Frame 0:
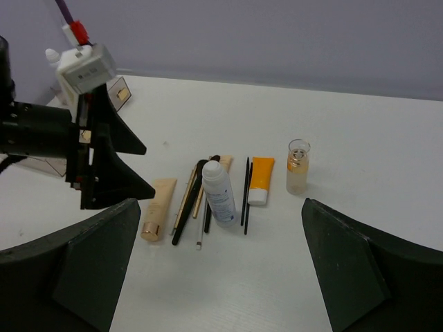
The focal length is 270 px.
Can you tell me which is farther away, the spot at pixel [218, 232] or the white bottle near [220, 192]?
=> spot at pixel [218, 232]
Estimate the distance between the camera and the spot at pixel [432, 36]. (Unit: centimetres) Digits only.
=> 55.2
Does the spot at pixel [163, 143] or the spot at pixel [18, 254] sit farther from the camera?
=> spot at pixel [163, 143]
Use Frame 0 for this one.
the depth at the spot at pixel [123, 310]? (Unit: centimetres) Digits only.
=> 42.9
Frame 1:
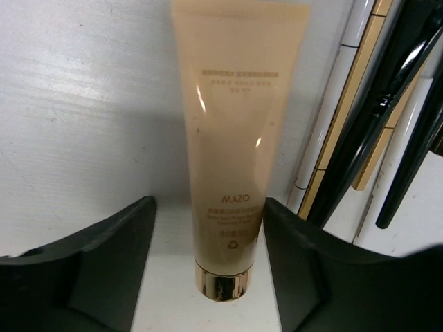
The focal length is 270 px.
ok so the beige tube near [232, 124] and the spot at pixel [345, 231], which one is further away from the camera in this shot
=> spot at pixel [345, 231]
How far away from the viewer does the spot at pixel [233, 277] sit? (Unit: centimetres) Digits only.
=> 13.9
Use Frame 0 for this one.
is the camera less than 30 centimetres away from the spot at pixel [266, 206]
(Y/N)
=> N
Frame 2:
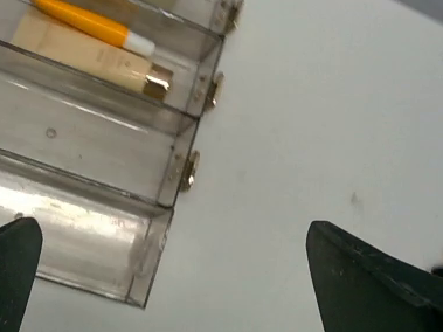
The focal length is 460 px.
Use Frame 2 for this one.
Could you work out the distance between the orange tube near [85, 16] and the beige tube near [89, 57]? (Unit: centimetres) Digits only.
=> 3.6
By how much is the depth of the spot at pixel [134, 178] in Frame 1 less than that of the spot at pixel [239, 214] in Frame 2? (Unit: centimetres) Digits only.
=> 30.5
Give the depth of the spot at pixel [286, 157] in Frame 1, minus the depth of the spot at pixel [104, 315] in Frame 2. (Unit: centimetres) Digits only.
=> -23.9
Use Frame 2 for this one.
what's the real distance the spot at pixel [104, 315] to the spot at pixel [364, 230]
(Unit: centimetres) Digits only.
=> 28.0
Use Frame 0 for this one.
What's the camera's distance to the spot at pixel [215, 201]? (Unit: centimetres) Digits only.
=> 42.8
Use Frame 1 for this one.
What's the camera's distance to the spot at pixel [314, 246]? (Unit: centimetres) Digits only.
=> 7.8
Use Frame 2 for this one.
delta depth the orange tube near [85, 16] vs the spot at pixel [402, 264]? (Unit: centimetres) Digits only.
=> 28.7
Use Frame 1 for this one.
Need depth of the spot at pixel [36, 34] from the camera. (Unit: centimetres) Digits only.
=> 10.0
